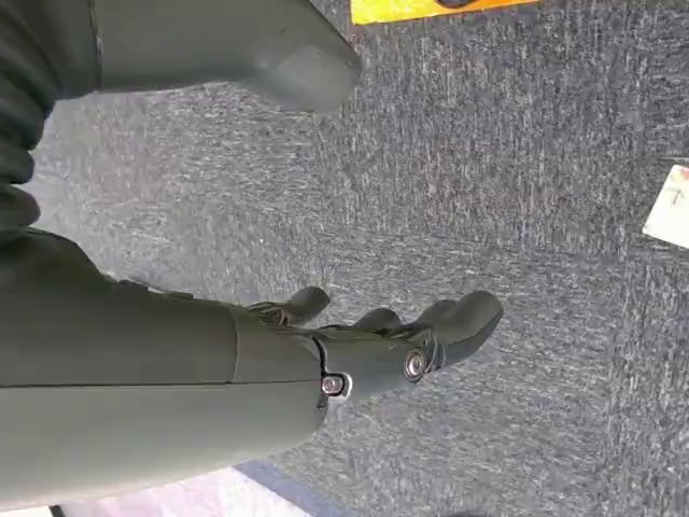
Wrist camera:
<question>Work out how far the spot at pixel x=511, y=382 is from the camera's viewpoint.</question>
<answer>72.8 cm.</answer>
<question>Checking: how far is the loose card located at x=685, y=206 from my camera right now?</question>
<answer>50.8 cm.</answer>
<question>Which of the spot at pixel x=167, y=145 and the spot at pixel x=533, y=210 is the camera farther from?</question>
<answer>The spot at pixel x=167, y=145.</answer>
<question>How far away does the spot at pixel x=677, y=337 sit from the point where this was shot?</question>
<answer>55.7 cm.</answer>
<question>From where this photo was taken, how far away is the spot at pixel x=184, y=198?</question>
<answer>113.3 cm.</answer>
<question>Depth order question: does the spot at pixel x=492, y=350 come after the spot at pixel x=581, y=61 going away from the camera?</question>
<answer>Yes.</answer>
